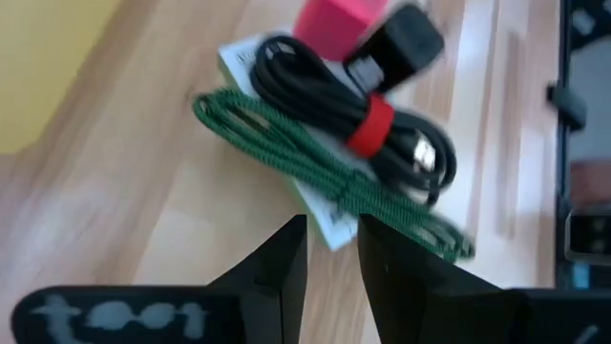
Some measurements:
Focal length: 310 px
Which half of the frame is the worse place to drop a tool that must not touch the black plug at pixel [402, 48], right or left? Right.
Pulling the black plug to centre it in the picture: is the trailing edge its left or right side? Right.
